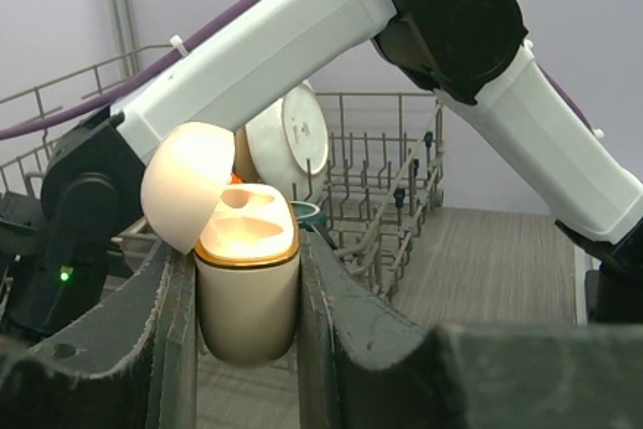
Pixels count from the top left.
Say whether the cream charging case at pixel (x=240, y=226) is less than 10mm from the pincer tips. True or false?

false

